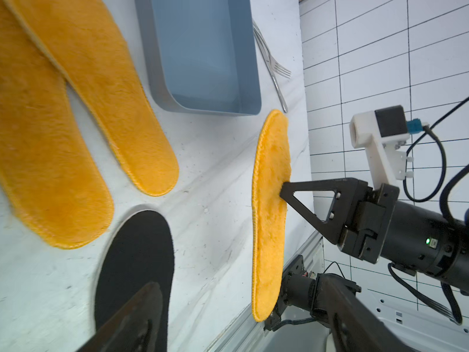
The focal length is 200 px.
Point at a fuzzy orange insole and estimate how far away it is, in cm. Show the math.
Position in the image: (271, 169)
Edge pixels: (260, 321), (276, 110)
Size in pixels = sqrt((276 - 260)**2 + (321 - 110)**2) = 212 px
Physical size ~ 22.3 cm
Depth = focal length * physical size / size in pixels = 200 * 22.3 / 212 = 21.0 cm
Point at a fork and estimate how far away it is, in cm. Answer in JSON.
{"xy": [279, 69], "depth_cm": 49.3}
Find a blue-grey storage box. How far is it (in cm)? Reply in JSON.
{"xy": [197, 34], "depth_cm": 28.6}
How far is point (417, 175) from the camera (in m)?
0.531
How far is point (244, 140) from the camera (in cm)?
37.4
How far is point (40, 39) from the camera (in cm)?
15.1
